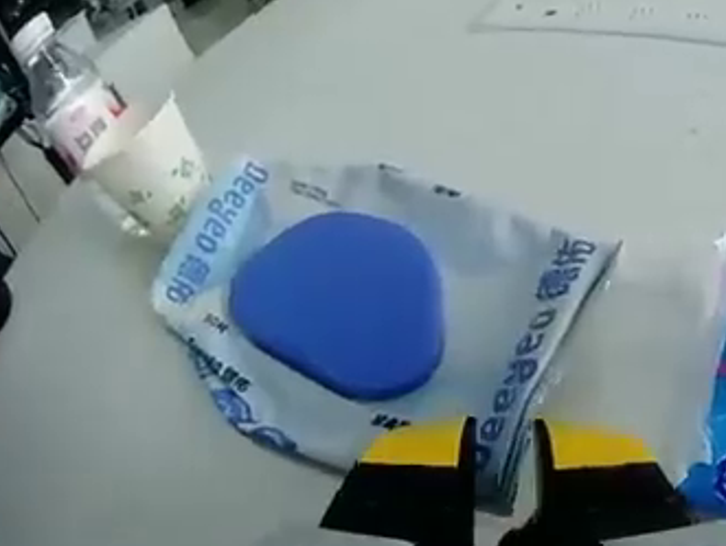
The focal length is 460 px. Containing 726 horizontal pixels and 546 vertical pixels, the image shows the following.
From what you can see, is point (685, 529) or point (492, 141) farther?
point (492, 141)

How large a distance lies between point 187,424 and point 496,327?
0.494 feet

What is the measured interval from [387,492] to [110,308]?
281 millimetres

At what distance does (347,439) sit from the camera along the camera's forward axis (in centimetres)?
15.5

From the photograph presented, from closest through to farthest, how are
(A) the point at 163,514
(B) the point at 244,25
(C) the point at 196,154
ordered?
(A) the point at 163,514, (C) the point at 196,154, (B) the point at 244,25

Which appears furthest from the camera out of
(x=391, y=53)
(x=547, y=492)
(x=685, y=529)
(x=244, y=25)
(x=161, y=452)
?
(x=244, y=25)

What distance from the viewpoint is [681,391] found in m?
0.118

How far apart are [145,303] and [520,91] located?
266mm

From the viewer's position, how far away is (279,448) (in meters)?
0.174

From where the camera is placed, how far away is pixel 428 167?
0.772ft

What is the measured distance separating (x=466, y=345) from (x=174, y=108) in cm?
20.4

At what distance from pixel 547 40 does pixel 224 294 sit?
260 mm

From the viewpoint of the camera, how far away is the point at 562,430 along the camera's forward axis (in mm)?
96

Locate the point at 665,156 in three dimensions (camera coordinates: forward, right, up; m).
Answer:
(0.173, 0.135, 0.052)

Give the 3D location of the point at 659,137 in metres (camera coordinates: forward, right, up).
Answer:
(0.180, 0.138, 0.064)

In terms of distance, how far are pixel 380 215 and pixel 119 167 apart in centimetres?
15.1

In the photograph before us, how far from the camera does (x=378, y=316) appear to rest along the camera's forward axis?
17.4 cm

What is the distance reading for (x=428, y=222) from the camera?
0.191m

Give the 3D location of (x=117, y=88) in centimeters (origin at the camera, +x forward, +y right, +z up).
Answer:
(167.0, -110.3, 70.3)

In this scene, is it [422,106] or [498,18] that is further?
[498,18]

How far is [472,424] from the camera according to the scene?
10.5 cm

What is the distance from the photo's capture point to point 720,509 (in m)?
0.085

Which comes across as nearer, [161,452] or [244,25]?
[161,452]
